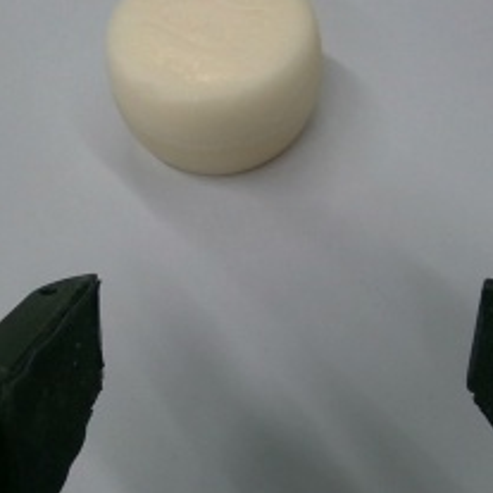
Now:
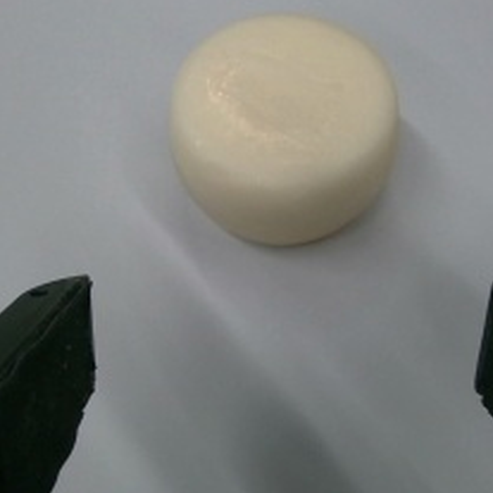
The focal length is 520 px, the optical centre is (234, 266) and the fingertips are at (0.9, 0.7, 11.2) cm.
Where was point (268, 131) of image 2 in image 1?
[194, 54]
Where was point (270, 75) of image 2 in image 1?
[195, 8]
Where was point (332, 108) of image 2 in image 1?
[253, 30]
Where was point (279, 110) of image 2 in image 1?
[204, 36]
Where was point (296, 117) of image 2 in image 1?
[220, 41]
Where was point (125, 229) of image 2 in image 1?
[75, 177]
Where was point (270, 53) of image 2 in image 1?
out of view
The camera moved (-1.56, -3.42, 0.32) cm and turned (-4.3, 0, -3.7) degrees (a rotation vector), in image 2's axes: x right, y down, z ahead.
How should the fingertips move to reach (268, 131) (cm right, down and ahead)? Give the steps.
In image 1: (194, 54)
Lens distortion: small
Without the rotation = (194, 54) rotated by (4.3, 0, 3.7) degrees = (208, 5)
Shift in y = 5 - 131 = -126 px
Pixels from centre = 5 - 266 = -261 px
Depth = (focal length * move down - pixels from centre * move ahead) / shift = (520 * (-3.42) - (-261) * 0.32) / (-126) = (-1778.4 - (-83.52)) / (-126) = -1694.88 / (-126) = 13.5 cm
Right of the camera = (x - centre x) * depth / focal length = (268 - 234) * 13.5 / 520 = 0.9 cm
Down from the camera = (y - centre y) * depth / focal length = (131 - 266) * 13.5 / 520 = -3.5 cm
From the fingertips = (right, down, depth) - fingertips = (0.9, -3.5, 13.5) - (0.9, 0.7, 11.2) = (0.0, -4.2, 2.3) cm
Between the fingers? no
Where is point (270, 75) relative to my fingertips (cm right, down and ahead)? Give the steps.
In image 1: (195, 8)
Lens distortion: small
Without the rotation = (195, 8) rotated by (4.3, 0, 3.7) degrees = (212, -45)
Shift in y = -45 - 75 = -120 px
Pixels from centre = -45 - 266 = -311 px
Depth = (focal length * move down - pixels from centre * move ahead) / shift = (520 * (-3.42) - (-311) * 0.32) / (-120) = (-1778.4 - (-99.52)) / (-120) = -1678.88 / (-120) = 14.0 cm
Right of the camera = (x - centre x) * depth / focal length = (270 - 234) * 14.0 / 520 = 1.0 cm
Down from the camera = (y - centre y) * depth / focal length = (75 - 266) * 14.0 / 520 = -5.1 cm
From the fingertips = (right, down, depth) - fingertips = (1.0, -5.1, 14.0) - (0.9, 0.7, 11.2) = (0.1, -5.8, 2.8) cm
Between the fingers? no
